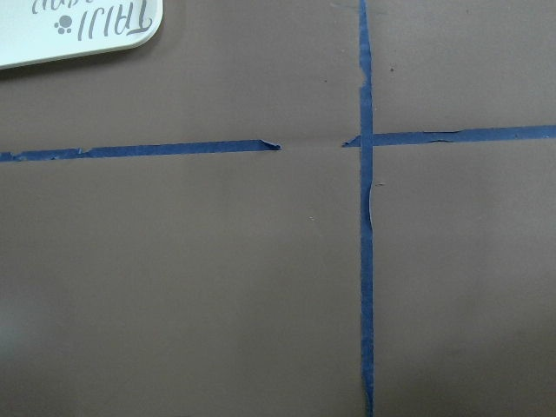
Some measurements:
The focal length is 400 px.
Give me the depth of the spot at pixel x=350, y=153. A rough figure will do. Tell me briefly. Approximately 34 cm.
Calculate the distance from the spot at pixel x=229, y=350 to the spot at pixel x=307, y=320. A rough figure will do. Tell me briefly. Around 7 cm.
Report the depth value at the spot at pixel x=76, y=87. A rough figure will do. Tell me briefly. Close to 39 cm.
